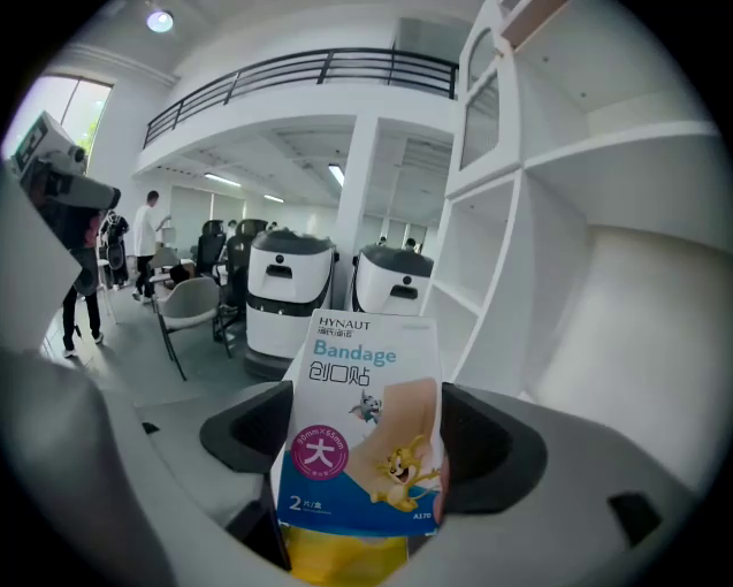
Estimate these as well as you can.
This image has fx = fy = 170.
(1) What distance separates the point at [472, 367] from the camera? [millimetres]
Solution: ~284mm
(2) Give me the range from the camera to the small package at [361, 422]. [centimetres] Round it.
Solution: ~9cm
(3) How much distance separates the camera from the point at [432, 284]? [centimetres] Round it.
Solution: ~51cm
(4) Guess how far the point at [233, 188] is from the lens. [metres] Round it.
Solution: ~4.09m
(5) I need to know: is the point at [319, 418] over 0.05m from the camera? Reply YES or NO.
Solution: YES
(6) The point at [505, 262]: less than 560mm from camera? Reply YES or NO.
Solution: YES
